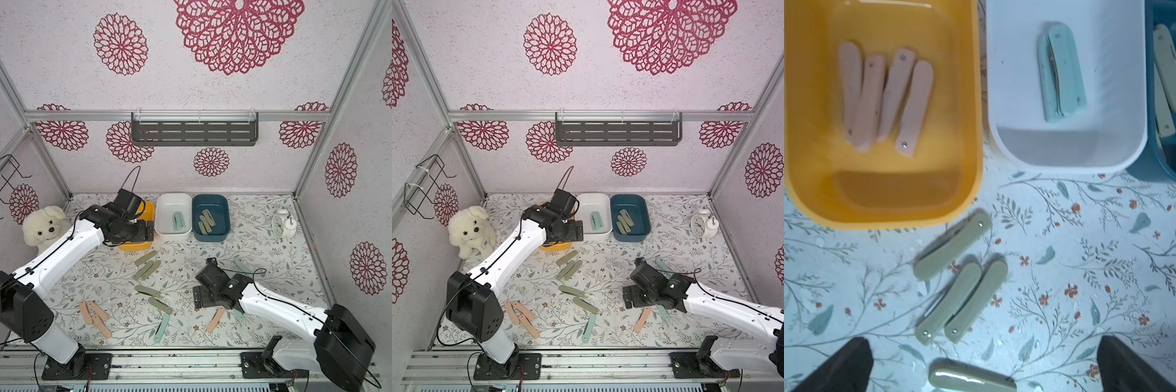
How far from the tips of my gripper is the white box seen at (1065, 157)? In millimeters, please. 245mm
